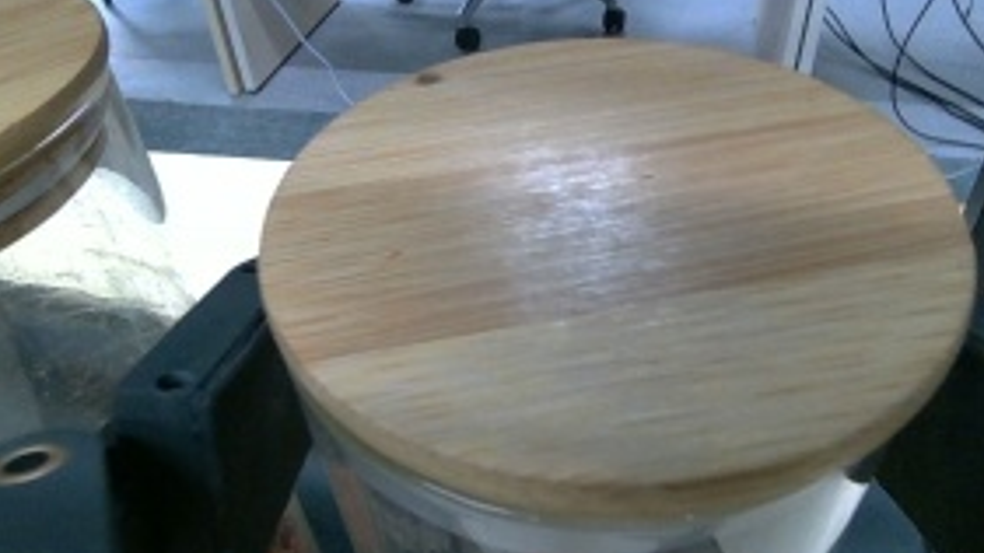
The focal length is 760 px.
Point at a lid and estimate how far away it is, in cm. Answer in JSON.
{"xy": [618, 257], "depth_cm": 6.4}
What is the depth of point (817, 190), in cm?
7.0
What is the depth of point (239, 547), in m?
0.075
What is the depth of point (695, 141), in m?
0.076
